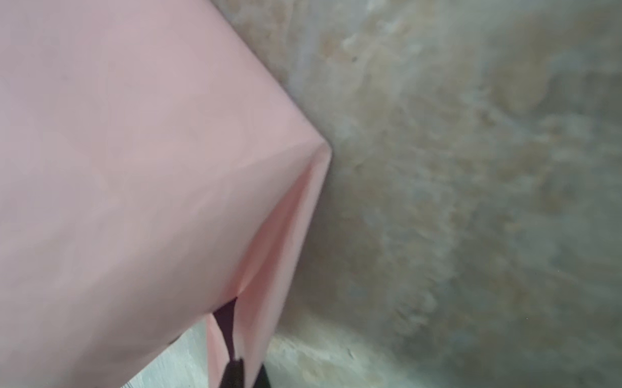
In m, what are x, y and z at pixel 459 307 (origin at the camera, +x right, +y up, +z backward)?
(0.029, -0.022, -0.078)

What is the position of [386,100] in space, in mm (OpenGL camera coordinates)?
(14, 18, -73)

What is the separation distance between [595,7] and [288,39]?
54 mm

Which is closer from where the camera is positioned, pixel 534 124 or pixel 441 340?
pixel 534 124

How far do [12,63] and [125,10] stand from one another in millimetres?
29

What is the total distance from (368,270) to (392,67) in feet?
0.15

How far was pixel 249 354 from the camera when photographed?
91 millimetres

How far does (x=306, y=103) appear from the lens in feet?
0.28

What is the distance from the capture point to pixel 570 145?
5.7 centimetres

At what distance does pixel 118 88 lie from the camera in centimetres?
5.9

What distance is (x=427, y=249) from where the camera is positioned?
78mm

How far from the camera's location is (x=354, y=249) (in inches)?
3.63

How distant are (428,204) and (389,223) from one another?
0.01 metres

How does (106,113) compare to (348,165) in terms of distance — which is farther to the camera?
(348,165)

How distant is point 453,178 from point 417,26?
2.7cm

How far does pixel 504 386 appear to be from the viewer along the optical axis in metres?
0.08

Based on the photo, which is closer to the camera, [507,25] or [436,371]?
[507,25]

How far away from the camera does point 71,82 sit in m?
0.05

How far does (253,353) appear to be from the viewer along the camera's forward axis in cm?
9.0

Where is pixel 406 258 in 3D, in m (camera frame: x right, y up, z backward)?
(0.020, -0.014, -0.083)
